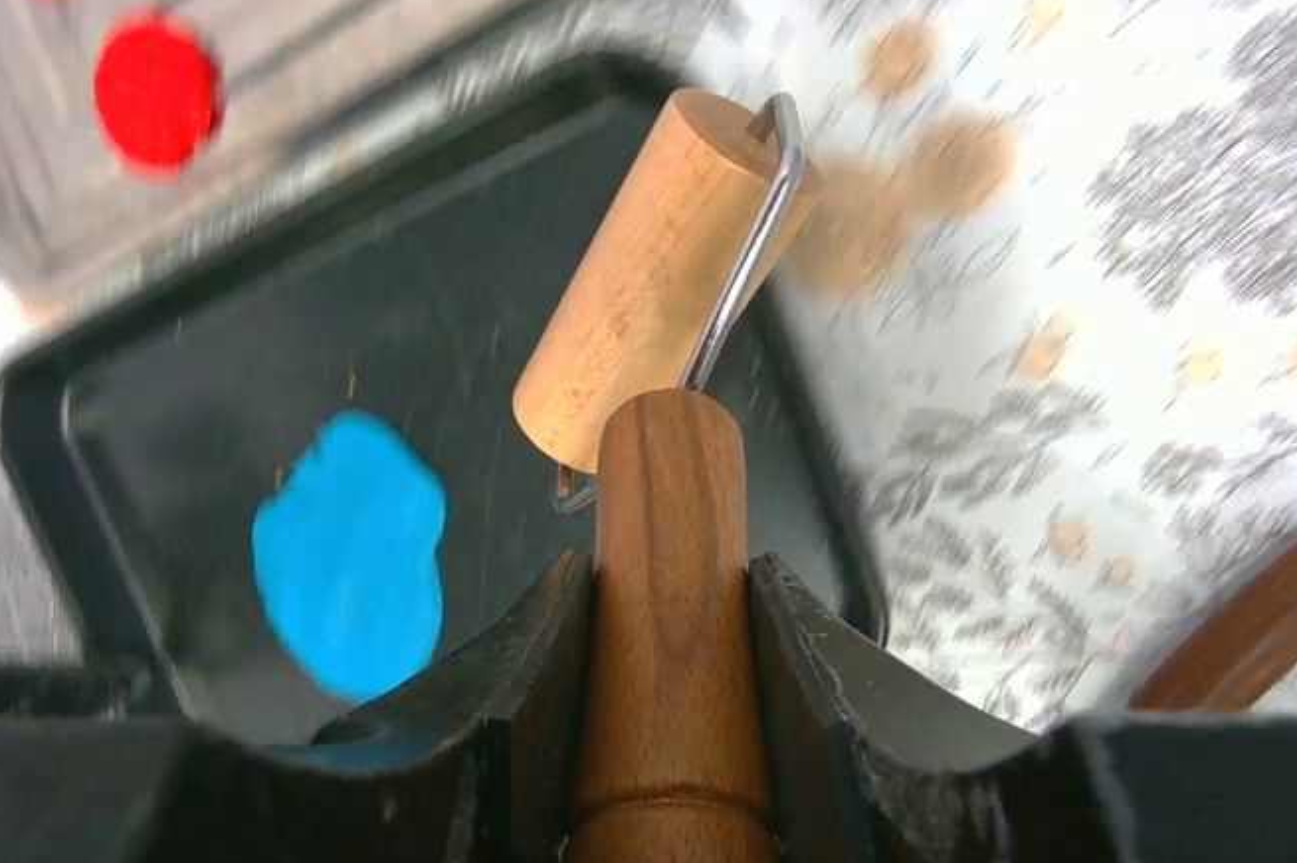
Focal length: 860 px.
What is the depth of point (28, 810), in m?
0.03
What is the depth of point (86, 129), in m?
0.38
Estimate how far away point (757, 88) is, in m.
0.29
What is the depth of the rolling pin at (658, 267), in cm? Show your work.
True span ≈ 10.0 cm
Endpoints: (556, 461), (743, 108)
Span in the image = √((743 - 556)² + (461 - 108)²) = 399 px
Depth = focal length · true span / span in the image = 860 · 10.0 / 399 = 21.6 cm
